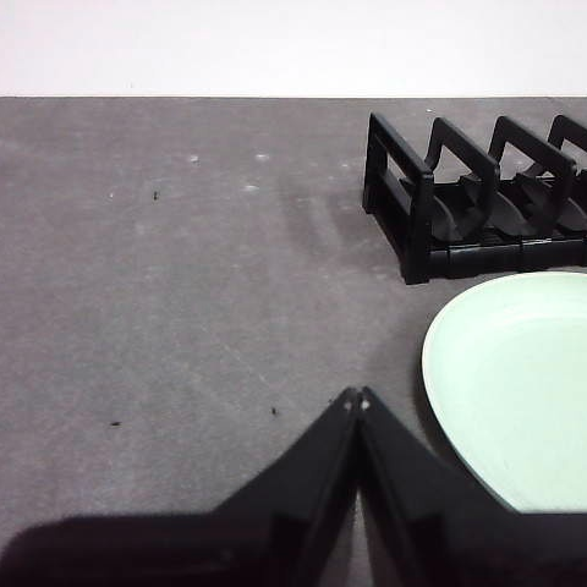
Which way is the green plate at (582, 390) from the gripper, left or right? right
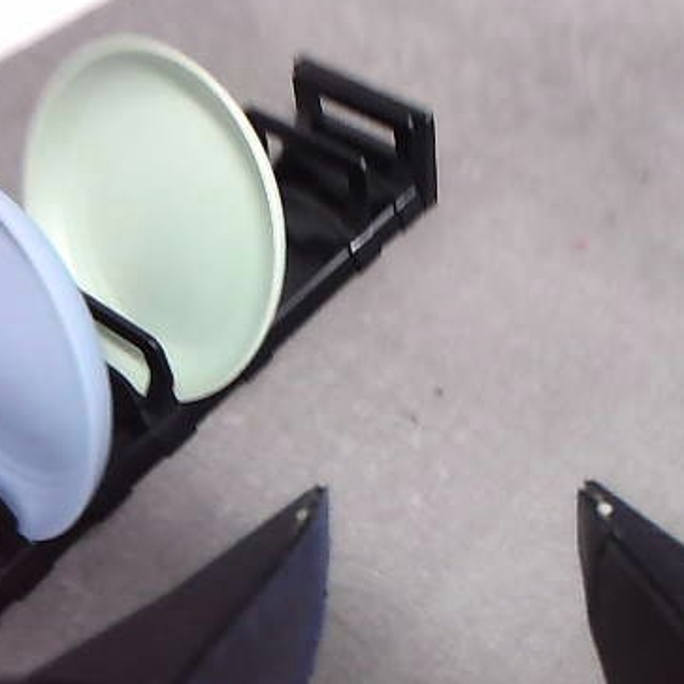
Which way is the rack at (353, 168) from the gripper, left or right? left
